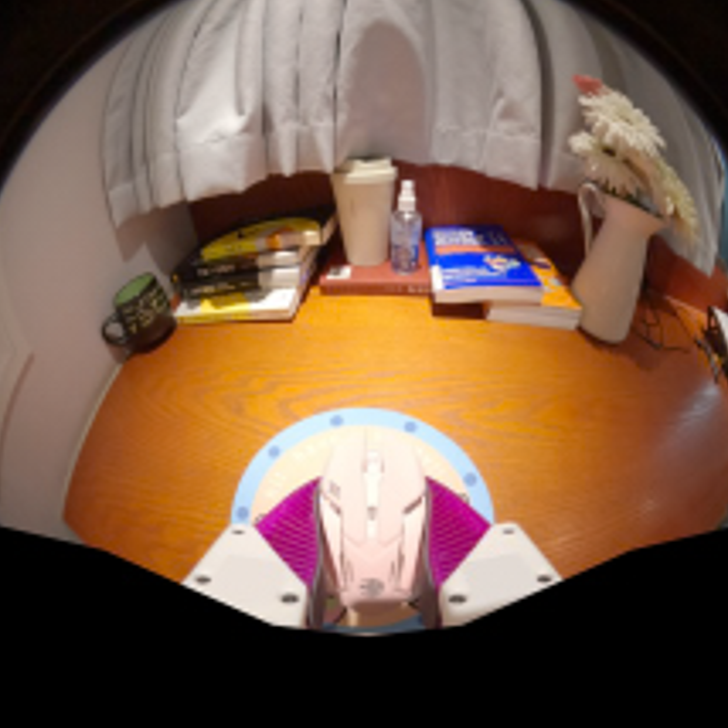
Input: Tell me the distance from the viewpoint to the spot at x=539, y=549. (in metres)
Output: 0.177 m
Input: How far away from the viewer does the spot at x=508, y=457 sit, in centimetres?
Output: 24.2 cm
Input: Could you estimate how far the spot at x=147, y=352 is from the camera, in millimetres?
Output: 378 mm
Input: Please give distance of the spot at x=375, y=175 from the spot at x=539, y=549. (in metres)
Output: 0.440 m
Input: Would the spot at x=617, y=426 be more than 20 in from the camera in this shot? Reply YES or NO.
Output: NO
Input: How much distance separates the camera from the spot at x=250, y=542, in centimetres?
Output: 8.6 cm
